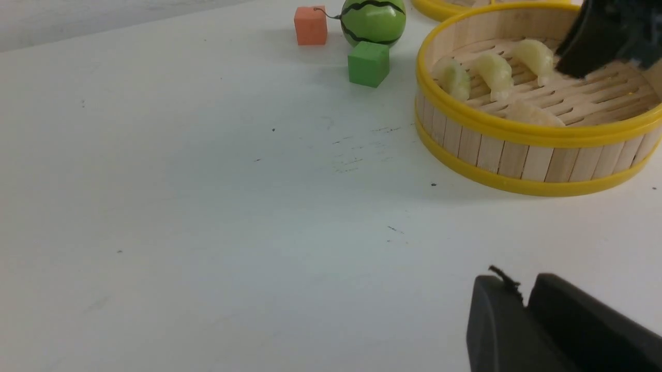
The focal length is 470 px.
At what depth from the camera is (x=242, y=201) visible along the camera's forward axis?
0.415 metres

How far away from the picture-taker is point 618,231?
0.356 meters

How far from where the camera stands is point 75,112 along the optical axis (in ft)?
1.778

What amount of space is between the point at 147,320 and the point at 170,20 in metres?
0.514

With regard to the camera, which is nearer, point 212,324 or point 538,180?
point 212,324

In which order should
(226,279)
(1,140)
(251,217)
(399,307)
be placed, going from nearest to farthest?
(399,307) < (226,279) < (251,217) < (1,140)

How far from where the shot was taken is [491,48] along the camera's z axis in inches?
19.81

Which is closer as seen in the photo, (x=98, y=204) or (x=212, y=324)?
(x=212, y=324)

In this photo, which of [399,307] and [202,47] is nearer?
[399,307]

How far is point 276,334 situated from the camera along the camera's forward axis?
32.1 centimetres

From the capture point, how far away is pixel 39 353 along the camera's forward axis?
327 millimetres

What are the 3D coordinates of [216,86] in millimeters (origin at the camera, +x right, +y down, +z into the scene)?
(-139, -126, 556)

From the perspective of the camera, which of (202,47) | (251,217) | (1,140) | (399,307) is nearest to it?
(399,307)

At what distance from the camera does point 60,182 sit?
17.91 inches

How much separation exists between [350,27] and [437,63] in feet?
0.414

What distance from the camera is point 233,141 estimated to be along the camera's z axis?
18.77 inches

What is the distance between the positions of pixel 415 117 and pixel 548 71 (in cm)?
13.4

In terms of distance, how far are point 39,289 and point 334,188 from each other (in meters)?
0.249

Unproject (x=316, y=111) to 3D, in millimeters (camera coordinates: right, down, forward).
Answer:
(-18, -86, 500)

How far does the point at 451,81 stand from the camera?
17.04 inches

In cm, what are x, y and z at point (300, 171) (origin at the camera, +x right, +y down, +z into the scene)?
(-3.1, -1.9, 43.5)

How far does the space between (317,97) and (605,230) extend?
1.009 feet

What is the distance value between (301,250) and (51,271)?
20.2cm
